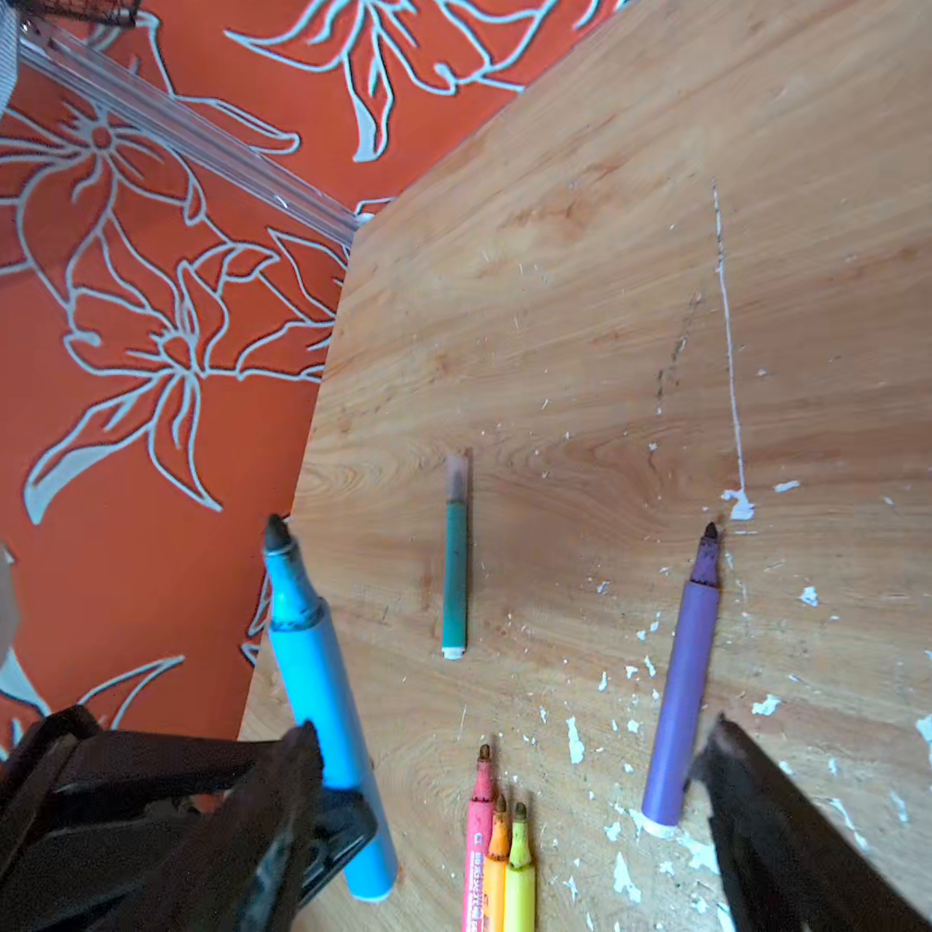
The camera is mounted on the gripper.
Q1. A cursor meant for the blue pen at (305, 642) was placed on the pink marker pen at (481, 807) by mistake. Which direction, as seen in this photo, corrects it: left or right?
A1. left

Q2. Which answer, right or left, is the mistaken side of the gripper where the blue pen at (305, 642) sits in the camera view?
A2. right

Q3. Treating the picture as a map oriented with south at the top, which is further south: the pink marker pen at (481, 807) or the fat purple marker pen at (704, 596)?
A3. the fat purple marker pen

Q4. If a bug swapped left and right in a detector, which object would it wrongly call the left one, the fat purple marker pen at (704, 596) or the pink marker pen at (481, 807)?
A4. the fat purple marker pen

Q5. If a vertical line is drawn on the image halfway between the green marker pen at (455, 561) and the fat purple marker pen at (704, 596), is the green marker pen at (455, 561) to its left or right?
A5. left

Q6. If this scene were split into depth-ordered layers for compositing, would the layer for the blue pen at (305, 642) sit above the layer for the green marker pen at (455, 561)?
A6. yes

